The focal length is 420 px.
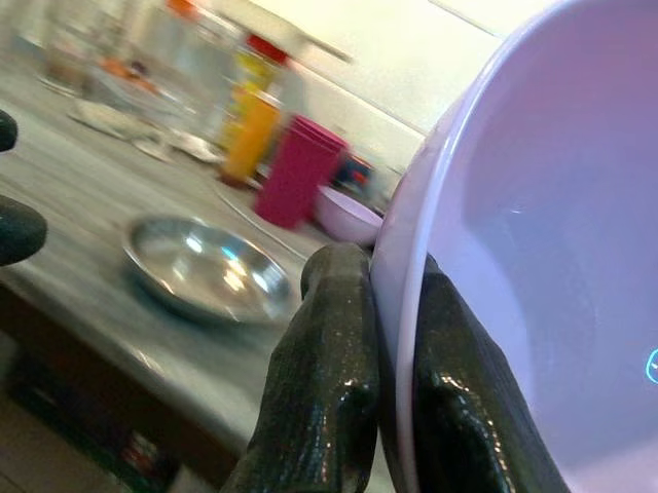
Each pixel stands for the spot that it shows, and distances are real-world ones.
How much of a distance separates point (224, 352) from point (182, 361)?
0.04 m

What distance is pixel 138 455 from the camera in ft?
2.93

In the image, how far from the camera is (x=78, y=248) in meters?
0.33

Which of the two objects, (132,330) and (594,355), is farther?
(132,330)

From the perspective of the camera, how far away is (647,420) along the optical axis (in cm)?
14.1

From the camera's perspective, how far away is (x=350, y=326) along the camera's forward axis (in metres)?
0.06

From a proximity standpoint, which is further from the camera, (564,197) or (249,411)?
(249,411)

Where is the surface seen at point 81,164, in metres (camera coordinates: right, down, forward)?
(-0.280, -0.087, 0.474)

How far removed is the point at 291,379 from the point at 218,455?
0.24 metres

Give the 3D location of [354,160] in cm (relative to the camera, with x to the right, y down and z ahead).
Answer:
(5.3, -15.9, 82.7)

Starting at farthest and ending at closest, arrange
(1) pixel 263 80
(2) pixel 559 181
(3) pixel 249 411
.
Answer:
1. (1) pixel 263 80
2. (3) pixel 249 411
3. (2) pixel 559 181

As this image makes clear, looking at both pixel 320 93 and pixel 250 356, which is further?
pixel 320 93

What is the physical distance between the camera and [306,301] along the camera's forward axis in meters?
0.07

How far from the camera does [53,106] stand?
0.61 meters

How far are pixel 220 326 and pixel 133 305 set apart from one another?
6.6 centimetres

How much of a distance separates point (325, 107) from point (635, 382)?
0.83 m

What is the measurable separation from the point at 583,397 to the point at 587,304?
1.24 inches

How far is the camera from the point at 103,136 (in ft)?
1.98

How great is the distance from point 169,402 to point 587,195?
0.25 meters

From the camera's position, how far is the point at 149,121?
689 millimetres

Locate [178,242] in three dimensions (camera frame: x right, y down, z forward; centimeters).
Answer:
(-13.9, 0.2, 38.8)

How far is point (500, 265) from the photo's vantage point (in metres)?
0.13

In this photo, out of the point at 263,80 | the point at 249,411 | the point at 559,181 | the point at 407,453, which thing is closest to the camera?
the point at 407,453
